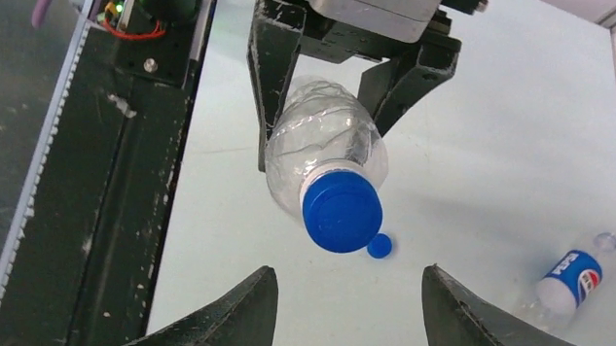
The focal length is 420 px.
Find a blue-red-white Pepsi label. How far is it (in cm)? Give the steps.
Location: (577, 269)
Endpoints: (561, 259), (593, 289)
Span in pixels = sqrt((593 - 561)^2 + (289 - 259)^2) = 44 px
Physical span ≈ 5.6 cm
Distance = focal length * physical span / span in pixels = 420 * 5.6 / 44 = 53.5 cm
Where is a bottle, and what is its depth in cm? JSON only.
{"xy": [324, 155], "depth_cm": 18.7}
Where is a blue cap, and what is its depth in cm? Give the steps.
Location: (342, 203)
Endpoints: (342, 171), (342, 252)
Span in pixels = 252 - 171 = 81 px
Physical span ≈ 3.1 cm
Distance = focal length * physical span / span in pixels = 420 * 3.1 / 81 = 16.1 cm
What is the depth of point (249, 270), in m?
0.46
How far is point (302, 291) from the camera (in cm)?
47.8
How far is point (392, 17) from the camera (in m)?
0.14
